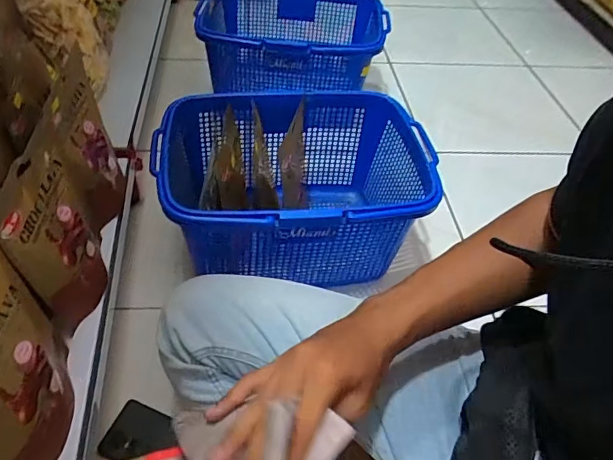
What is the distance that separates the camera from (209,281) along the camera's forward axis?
0.579 meters

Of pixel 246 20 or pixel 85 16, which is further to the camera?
pixel 246 20

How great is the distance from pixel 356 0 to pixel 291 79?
32.1 centimetres

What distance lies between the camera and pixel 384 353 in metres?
0.406

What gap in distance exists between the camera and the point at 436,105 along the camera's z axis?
4.752 feet

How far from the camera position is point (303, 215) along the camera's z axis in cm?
60.6

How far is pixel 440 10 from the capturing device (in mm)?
1717

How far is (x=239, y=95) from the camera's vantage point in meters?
0.791

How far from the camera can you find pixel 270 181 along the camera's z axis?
0.888m

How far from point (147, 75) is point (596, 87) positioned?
1367mm

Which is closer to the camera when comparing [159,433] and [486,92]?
[159,433]

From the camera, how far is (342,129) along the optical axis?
851mm

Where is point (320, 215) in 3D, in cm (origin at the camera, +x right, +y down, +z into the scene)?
(1.8, -1.9, 60.8)

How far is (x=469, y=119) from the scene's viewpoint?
1.450 m

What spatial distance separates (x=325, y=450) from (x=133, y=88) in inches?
47.79

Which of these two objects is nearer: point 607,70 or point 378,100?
point 378,100

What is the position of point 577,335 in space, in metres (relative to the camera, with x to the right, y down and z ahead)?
(0.227, 0.089, 0.410)

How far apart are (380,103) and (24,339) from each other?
2.081 ft

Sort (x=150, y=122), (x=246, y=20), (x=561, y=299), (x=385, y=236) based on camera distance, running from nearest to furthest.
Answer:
1. (x=561, y=299)
2. (x=385, y=236)
3. (x=246, y=20)
4. (x=150, y=122)

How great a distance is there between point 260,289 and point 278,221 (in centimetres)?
9.1

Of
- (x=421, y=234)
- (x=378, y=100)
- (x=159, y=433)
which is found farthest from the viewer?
(x=421, y=234)

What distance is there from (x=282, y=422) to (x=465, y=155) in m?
0.953

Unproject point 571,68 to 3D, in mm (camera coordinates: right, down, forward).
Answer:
(806, -494, 1484)
